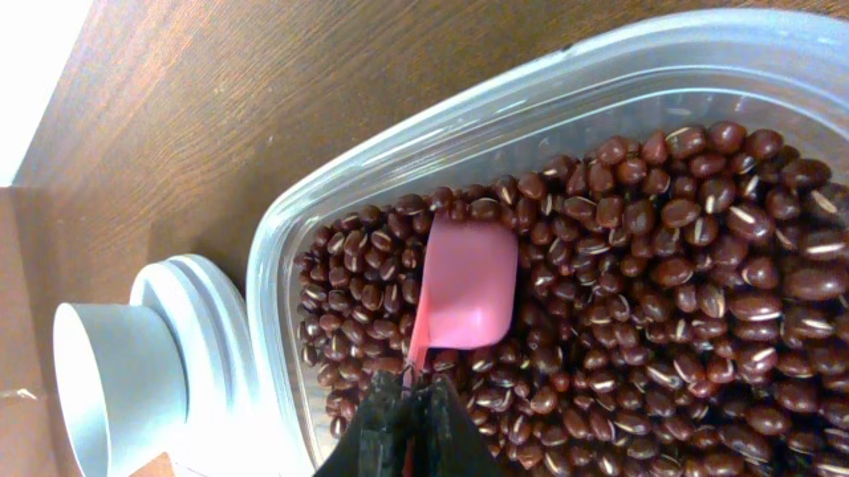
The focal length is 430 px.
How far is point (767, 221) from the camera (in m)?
0.078
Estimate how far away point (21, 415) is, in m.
0.817
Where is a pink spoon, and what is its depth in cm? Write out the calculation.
Pixel: (464, 316)
Opposite edges: (457, 347), (479, 222)
Size in the image = √((479 - 457)² + (347 - 222)²) = 127 px
True size ≈ 3.4 cm
Distance from the camera = focal length · true size / size in the image = 430 · 3.4 / 127 = 11.5 cm
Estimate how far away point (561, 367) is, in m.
0.112
